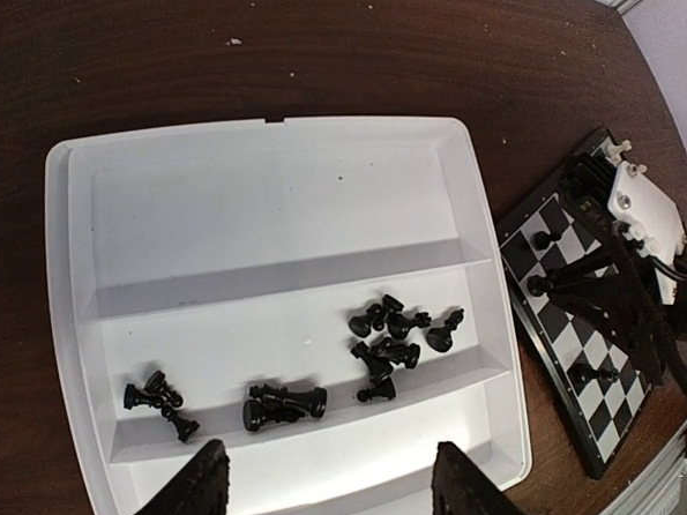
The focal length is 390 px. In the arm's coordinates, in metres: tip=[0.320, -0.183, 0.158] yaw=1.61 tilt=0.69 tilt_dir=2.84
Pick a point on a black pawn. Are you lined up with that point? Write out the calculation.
Black pawn: pixel (380, 367)
Going straight down, the gripper lands at: (270, 400)
Gap right in the picture ≈ 0.070 m
Gap up in the picture ≈ 0.019 m
Picture right, in the arm's axes = (cos(yaw), sin(yaw)) = (cos(1.61), sin(1.61)) = (-0.039, 0.999)
Picture up, in the arm's axes = (-sin(yaw), cos(yaw)) = (-0.999, -0.039)
Move = gap right · picture right + gap up · picture up = 0.070 · (-0.039, 0.999) + 0.019 · (-0.999, -0.039) = (-0.022, 0.069) m
New position = tip + move = (0.320, -0.183) + (-0.022, 0.069) = (0.298, -0.114) m
Distance to move = √((-0.022)² + 0.069²) = 0.072 m
Lined up (within 0.02 m)? 0.072 ≥ 0.02, so no
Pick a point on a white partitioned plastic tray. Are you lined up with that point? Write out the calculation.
White partitioned plastic tray: pixel (218, 249)
Going straight down, the gripper lands at: (270, 400)
Gap right in the picture ≈ -0.034 m
Gap up in the picture ≈ 0.091 m
Picture right, in the arm's axes = (cos(yaw), sin(yaw)) = (cos(1.61), sin(1.61)) = (-0.039, 0.999)
Picture up, in the arm's axes = (-sin(yaw), cos(yaw)) = (-0.999, -0.039)
Move = gap right · picture right + gap up · picture up = -0.034 · (-0.039, 0.999) + 0.091 · (-0.999, -0.039) = (-0.090, -0.038) m
New position = tip + move = (0.320, -0.183) + (-0.090, -0.038) = (0.230, -0.221) m
Distance to move = √((-0.090)² + (-0.038)²) = 0.098 m
Lined up (within 0.02 m)? 0.098 ≥ 0.02, so no
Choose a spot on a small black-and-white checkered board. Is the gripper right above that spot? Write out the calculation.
Small black-and-white checkered board: pixel (600, 410)
Going straight down, the gripper lands at: (270, 400)
Gap right in the picture ≈ 0.308 m
Gap up in the picture ≈ -0.039 m
Picture right, in the arm's axes = (cos(yaw), sin(yaw)) = (cos(1.61), sin(1.61)) = (-0.039, 0.999)
Picture up, in the arm's axes = (-sin(yaw), cos(yaw)) = (-0.999, -0.039)
Move = gap right · picture right + gap up · picture up = 0.308 · (-0.039, 0.999) + (-0.039) · (-0.999, -0.039) = (0.027, 0.309) m
New position = tip + move = (0.320, -0.183) + (0.027, 0.309) = (0.347, 0.126) m
Distance to move = √(0.027² + 0.309²) = 0.310 m
Lined up (within 0.02 m)? 0.310 ≥ 0.02, so no
